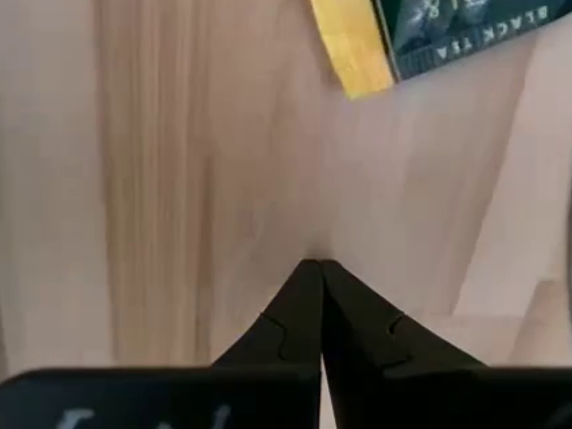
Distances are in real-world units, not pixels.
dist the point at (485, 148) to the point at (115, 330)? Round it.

The distance from the point at (485, 148) to the point at (115, 330) is 9 centimeters.

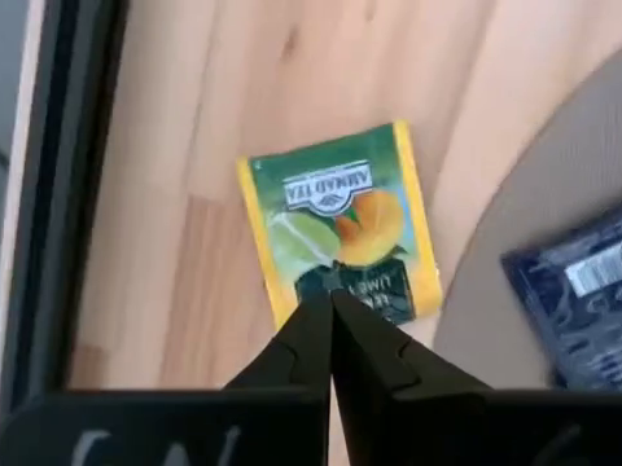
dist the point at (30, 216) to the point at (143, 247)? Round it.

The distance from the point at (30, 216) to the point at (143, 247) is 4 centimeters.

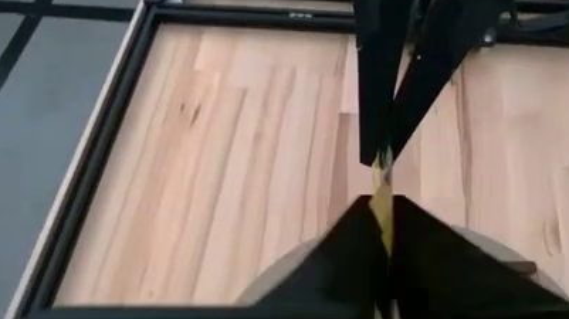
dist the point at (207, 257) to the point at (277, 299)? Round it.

The distance from the point at (207, 257) to the point at (277, 299) is 42 centimeters.

